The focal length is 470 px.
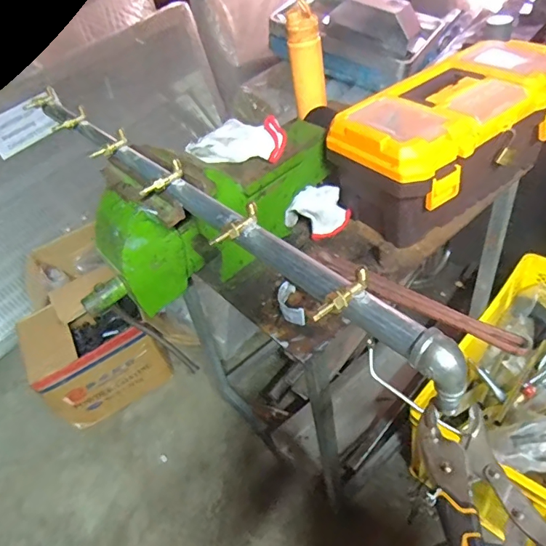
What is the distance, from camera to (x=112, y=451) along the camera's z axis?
1.402 m

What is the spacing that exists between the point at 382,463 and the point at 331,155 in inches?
33.46

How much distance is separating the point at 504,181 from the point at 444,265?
2.817 feet

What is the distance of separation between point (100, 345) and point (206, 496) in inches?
20.86

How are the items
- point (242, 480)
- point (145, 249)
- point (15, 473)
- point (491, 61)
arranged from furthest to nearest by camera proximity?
point (15, 473) > point (242, 480) > point (491, 61) > point (145, 249)

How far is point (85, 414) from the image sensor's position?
4.683 feet

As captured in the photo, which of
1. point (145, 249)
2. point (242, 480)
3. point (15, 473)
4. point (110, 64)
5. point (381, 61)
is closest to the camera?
point (145, 249)

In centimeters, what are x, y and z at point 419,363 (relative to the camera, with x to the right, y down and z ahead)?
(11.9, 7.3, 38.2)

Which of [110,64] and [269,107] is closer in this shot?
[269,107]

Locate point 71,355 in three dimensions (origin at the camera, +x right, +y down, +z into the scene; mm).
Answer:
(-580, 236, 1349)

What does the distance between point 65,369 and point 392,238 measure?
1017mm

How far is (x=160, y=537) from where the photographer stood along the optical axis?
1.193 metres

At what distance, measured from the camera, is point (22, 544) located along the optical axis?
1.248 meters

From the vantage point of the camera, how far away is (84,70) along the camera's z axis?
177.1cm

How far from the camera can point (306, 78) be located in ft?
3.337

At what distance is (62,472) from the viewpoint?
55.01 inches

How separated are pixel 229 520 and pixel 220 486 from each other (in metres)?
0.093

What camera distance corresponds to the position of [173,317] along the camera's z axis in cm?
157.3

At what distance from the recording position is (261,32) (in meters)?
2.223

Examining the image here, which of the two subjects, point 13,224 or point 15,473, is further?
point 13,224

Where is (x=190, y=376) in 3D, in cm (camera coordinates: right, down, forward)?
(-27.8, 34.6, 157.5)

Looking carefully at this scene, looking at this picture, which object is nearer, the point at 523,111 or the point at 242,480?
the point at 523,111

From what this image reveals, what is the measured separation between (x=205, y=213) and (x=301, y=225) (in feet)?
1.059
